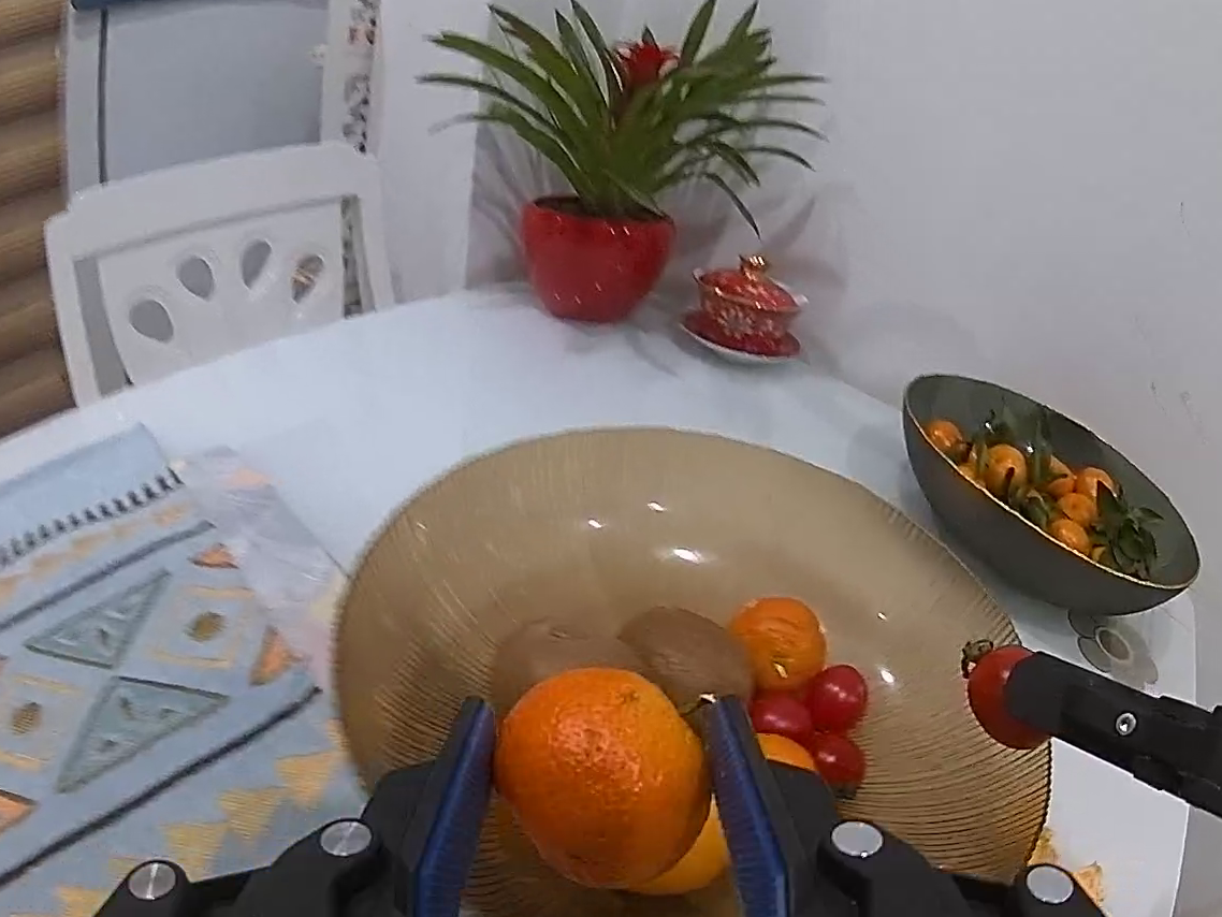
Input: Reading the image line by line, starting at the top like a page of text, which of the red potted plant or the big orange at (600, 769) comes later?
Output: The big orange.
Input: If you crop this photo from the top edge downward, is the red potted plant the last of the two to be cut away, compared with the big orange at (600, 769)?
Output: No.
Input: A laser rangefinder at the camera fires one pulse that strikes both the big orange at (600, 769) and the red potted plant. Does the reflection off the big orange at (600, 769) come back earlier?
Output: Yes.
